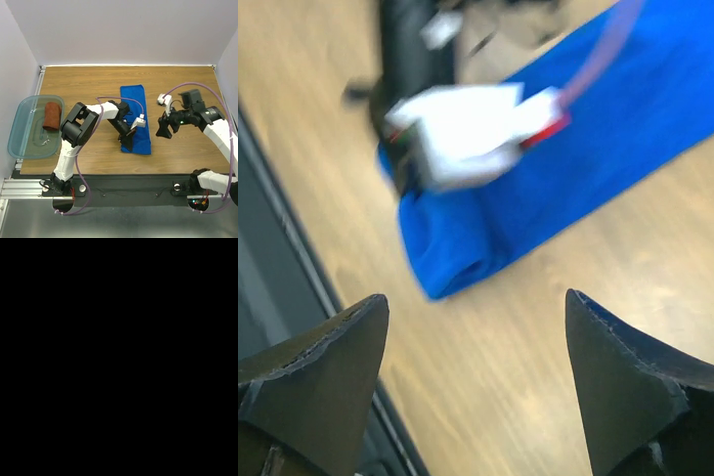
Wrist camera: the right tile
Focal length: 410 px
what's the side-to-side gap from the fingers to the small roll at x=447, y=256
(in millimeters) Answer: About 27 millimeters left, I think.
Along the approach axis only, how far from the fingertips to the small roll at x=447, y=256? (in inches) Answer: It's 4.6 inches.
